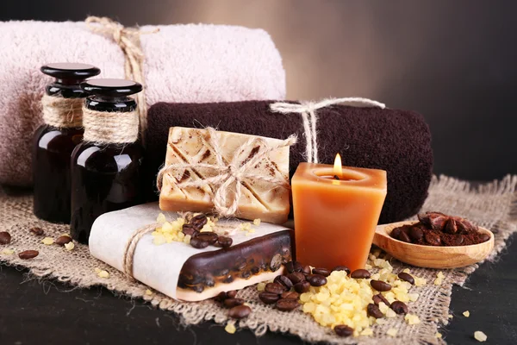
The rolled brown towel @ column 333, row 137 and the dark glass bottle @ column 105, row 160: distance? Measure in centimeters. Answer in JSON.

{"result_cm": 16}

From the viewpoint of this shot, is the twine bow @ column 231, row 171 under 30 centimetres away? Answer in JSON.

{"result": false}

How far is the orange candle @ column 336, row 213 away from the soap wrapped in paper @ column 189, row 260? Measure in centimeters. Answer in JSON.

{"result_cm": 10}

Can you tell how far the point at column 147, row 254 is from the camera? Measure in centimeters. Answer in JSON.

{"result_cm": 59}

